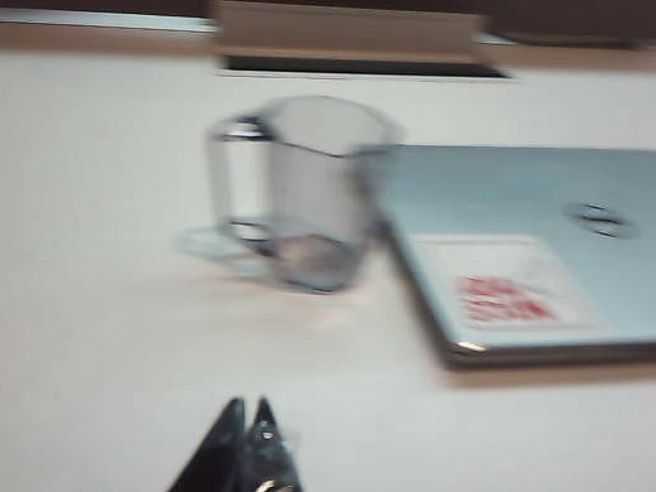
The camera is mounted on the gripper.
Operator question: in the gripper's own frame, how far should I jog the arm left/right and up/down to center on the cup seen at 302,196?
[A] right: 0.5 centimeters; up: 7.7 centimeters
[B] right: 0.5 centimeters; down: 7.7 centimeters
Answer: B
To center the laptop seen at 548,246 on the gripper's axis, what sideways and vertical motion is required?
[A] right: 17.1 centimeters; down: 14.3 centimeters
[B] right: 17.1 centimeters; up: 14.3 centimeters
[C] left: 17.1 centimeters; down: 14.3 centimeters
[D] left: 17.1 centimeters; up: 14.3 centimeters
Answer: A
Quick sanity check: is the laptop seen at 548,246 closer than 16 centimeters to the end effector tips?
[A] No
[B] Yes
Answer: A
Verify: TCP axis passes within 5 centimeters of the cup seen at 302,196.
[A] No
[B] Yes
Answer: A
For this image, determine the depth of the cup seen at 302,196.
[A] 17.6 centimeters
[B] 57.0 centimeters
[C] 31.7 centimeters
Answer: C
